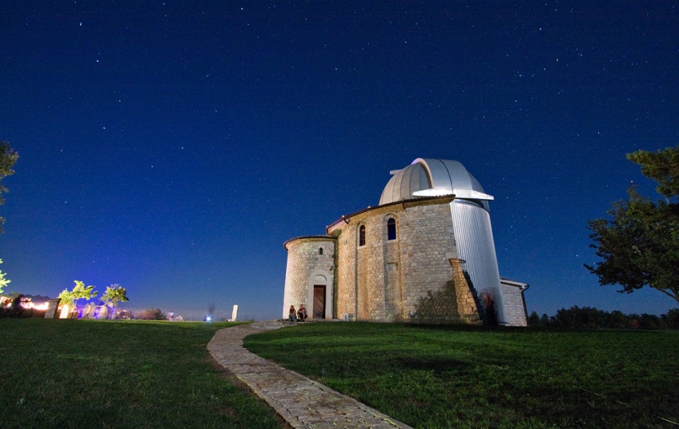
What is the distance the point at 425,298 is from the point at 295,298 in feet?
37.3

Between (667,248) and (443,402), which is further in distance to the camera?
(667,248)

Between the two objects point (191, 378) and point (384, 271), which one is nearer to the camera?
point (191, 378)

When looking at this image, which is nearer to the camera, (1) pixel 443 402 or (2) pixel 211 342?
(1) pixel 443 402

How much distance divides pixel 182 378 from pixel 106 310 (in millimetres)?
30656

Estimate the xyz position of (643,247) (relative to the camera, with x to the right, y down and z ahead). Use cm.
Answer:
(1730, 189, 1814)

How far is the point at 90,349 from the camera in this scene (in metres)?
8.59

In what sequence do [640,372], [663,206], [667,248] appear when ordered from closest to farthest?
1. [640,372]
2. [663,206]
3. [667,248]

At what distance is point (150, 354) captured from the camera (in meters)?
8.46

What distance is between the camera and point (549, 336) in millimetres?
11320

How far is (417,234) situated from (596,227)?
11.3 meters

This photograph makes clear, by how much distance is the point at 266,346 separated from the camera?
11.0 m

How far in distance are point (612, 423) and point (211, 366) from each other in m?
7.27

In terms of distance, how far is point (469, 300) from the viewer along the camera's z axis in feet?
60.5

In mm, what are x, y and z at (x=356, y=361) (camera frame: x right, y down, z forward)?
(412, 3516, 7625)

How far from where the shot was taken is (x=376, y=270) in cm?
2244

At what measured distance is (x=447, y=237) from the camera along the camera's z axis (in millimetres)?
20656

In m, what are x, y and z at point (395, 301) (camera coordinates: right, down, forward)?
(3.71, 5.79, 21.25)

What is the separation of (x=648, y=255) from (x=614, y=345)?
10809mm

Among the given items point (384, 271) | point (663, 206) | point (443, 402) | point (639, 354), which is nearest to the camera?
point (443, 402)

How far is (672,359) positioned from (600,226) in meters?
16.6

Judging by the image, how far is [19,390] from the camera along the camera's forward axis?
4.35m

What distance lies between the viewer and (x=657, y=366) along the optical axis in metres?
6.32
